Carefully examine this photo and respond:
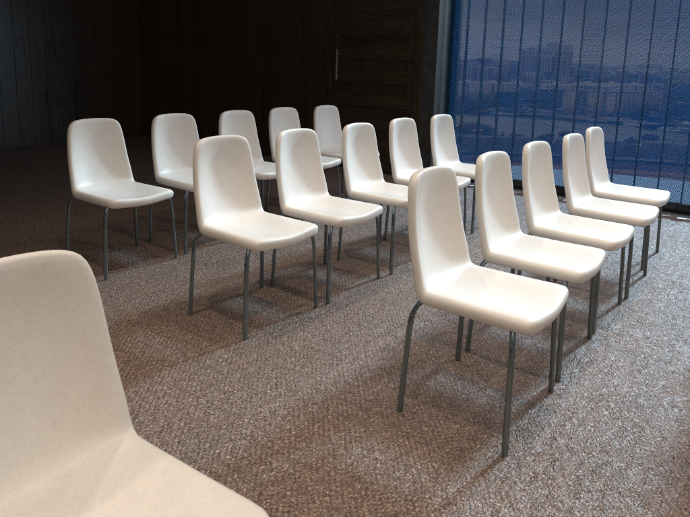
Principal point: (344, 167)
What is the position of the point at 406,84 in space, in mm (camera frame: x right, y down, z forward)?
(713, -959, 6826)

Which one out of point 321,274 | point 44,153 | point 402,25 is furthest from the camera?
point 44,153

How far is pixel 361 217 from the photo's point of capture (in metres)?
3.28

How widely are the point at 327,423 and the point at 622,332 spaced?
5.52ft

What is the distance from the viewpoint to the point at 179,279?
3.51m

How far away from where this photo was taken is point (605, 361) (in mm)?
2673

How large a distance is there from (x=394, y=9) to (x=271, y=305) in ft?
15.0

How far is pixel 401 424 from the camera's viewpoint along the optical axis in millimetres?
2152

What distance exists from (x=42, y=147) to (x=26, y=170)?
191cm

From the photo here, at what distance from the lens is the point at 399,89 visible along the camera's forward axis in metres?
6.92

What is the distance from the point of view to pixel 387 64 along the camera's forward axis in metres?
6.98

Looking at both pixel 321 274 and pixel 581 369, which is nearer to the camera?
pixel 581 369

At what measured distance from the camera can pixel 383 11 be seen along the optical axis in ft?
22.7

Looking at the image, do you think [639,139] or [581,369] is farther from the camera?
[639,139]

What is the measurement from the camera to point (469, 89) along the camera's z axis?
658cm

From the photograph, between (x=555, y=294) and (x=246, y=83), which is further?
(x=246, y=83)

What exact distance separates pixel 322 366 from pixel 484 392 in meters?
0.68

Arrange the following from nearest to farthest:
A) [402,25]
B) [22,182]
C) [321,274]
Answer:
[321,274]
[22,182]
[402,25]

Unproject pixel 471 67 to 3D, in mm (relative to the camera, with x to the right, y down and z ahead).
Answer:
(1399, -1105, 6538)

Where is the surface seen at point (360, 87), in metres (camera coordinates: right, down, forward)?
(0.19, -0.99, 7.25)

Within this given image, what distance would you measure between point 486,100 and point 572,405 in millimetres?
4535

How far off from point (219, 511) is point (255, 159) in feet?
12.8

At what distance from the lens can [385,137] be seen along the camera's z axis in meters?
7.12
